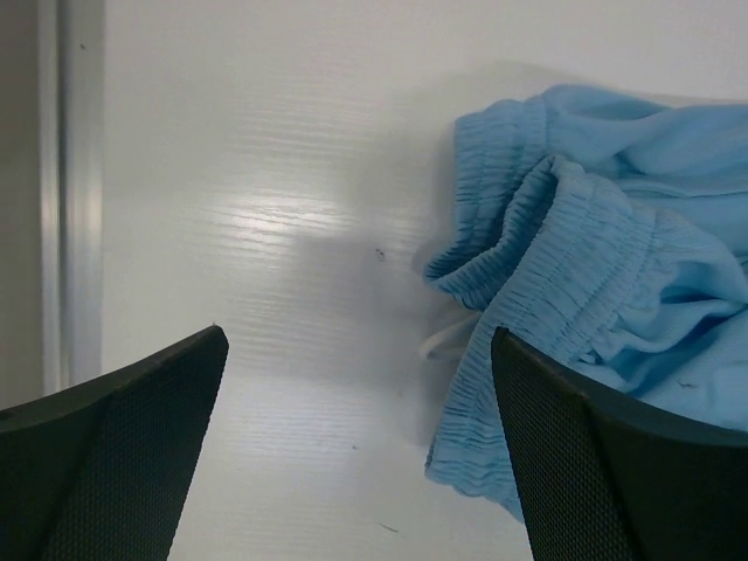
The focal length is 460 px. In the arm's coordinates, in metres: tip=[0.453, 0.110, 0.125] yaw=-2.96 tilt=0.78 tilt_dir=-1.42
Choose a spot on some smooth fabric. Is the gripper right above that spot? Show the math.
Smooth fabric: at (598, 246)
Going straight down, the gripper lands at: (358, 295)
Error right in the image ≈ 0.103 m
Error up in the image ≈ 0.030 m
Image right, in the arm's axes = (cos(yaw), sin(yaw)) = (cos(-2.96), sin(-2.96)) = (-0.984, -0.181)
Image up, in the arm's axes = (-sin(yaw), cos(yaw)) = (0.181, -0.984)
Move = error right · image right + error up · image up = 0.103 · (-0.984, -0.181) + 0.030 · (0.181, -0.984) = (-0.096, -0.048) m
Goal = tip + move = (0.453, 0.110) + (-0.096, -0.048) = (0.357, 0.062) m
Distance to move = √((-0.096)² + (-0.048)²) = 0.107 m
Lined up (within 0.02 m)? 0.107 ≥ 0.02, so no
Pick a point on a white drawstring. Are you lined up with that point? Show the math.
White drawstring: at (433, 350)
Going straight down, the gripper lands at: (358, 295)
Error right in the image ≈ 0.042 m
Error up in the image ≈ -0.031 m
Image right, in the arm's axes = (cos(yaw), sin(yaw)) = (cos(-2.96), sin(-2.96)) = (-0.984, -0.181)
Image up, in the arm's axes = (-sin(yaw), cos(yaw)) = (0.181, -0.984)
Move = error right · image right + error up · image up = 0.042 · (-0.984, -0.181) + (-0.031) · (0.181, -0.984) = (-0.047, 0.023) m
Goal = tip + move = (0.453, 0.110) + (-0.047, 0.023) = (0.406, 0.133) m
Distance to move = √((-0.047)² + 0.023²) = 0.052 m
Lined up (within 0.02 m)? 0.052 ≥ 0.02, so no
